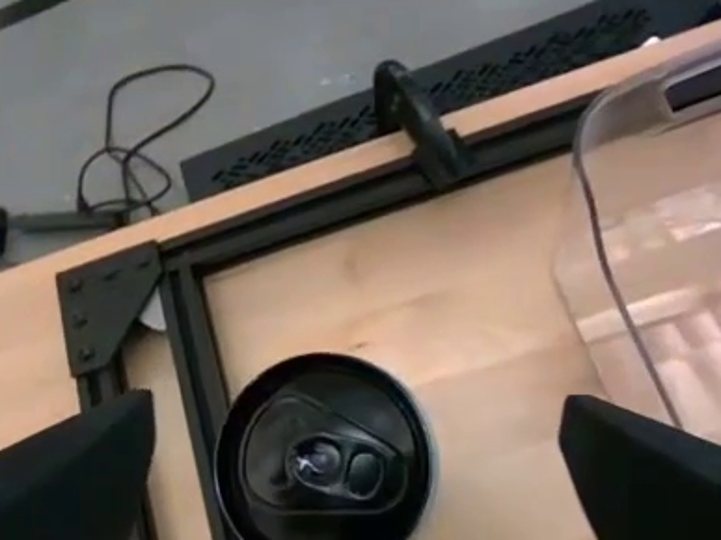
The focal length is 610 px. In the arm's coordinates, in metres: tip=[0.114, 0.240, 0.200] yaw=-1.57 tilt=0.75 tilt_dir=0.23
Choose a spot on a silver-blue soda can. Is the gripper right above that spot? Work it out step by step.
Silver-blue soda can: at (323, 466)
Where the gripper would land: (383, 459)
Error right in the picture ≈ -0.015 m
Error up in the picture ≈ -0.001 m
Picture right, in the arm's axes = (cos(yaw), sin(yaw)) = (cos(-1.57), sin(-1.57)) = (0.001, -1.000)
Picture up, in the arm's axes = (-sin(yaw), cos(yaw)) = (1.000, 0.001)
Move = error right × picture right + error up × picture up = -0.015 × (0.001, -1.000) + (-0.001) × (1.000, 0.001) = (-0.001, 0.015) m
Goal = tip + move = (0.114, 0.240) + (-0.001, 0.015) = (0.113, 0.255) m
Length of the move = √((-0.001)² + 0.015²) = 0.015 m
Lined up (within 0.02 m)? 0.015 < 0.02, so yes
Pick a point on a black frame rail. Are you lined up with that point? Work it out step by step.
Black frame rail: at (179, 352)
Where the gripper would land: (383, 459)
Error right in the picture ≈ -0.114 m
Error up in the picture ≈ 0.078 m
Picture right, in the arm's axes = (cos(yaw), sin(yaw)) = (cos(-1.57), sin(-1.57)) = (0.001, -1.000)
Picture up, in the arm's axes = (-sin(yaw), cos(yaw)) = (1.000, 0.001)
Move = error right × picture right + error up × picture up = -0.114 × (0.001, -1.000) + 0.078 × (1.000, 0.001) = (0.078, 0.114) m
Goal = tip + move = (0.114, 0.240) + (0.078, 0.114) = (0.192, 0.354) m
Length of the move = √(0.078² + 0.114²) = 0.138 m
Lined up (within 0.02 m)? 0.138 ≥ 0.02, so no
